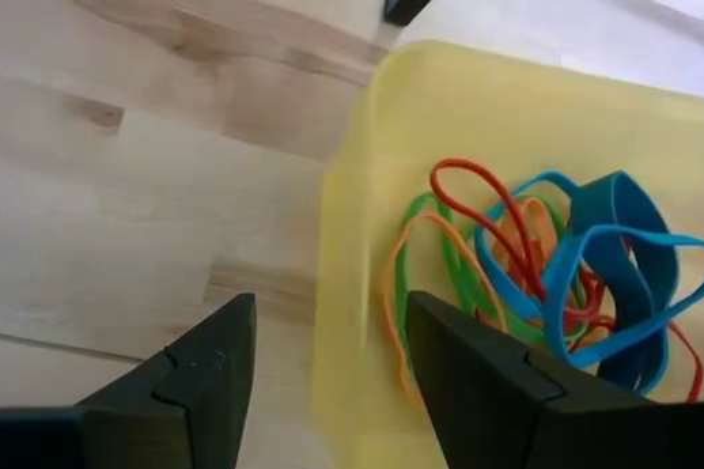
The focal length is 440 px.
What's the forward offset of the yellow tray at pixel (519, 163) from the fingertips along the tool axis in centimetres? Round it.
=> 10
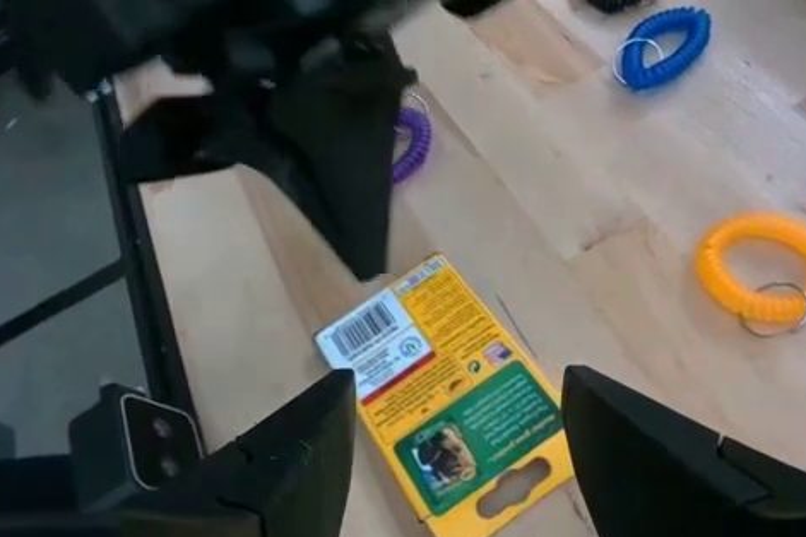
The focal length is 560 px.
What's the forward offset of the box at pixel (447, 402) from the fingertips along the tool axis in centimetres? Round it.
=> 10
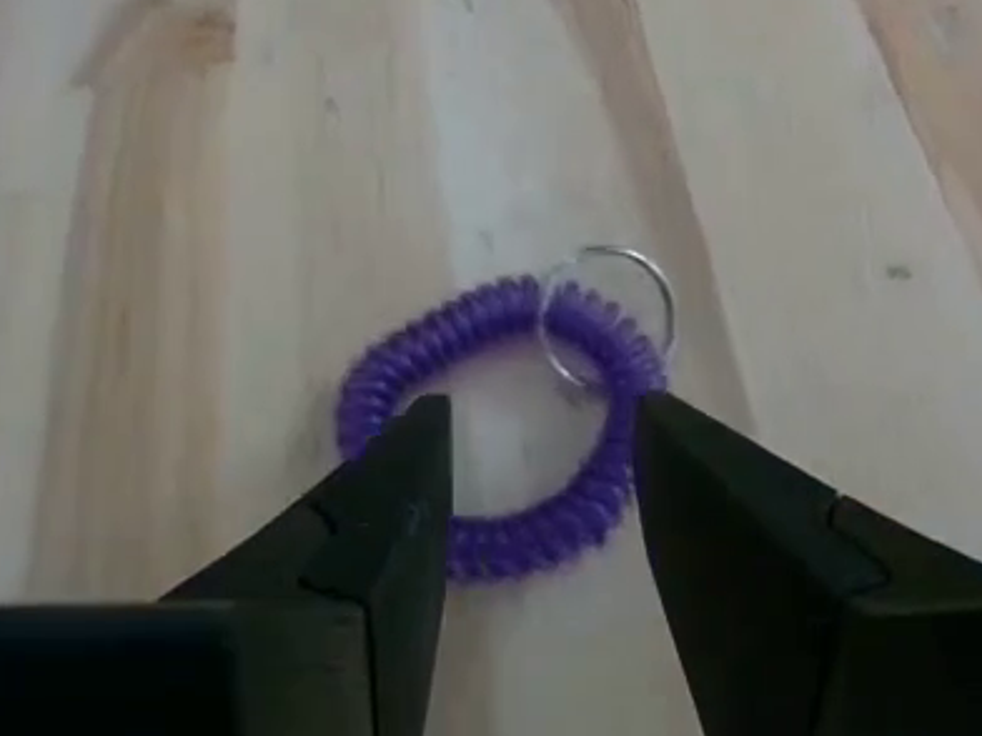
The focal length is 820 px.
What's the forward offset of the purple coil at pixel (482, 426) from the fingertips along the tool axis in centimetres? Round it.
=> 3
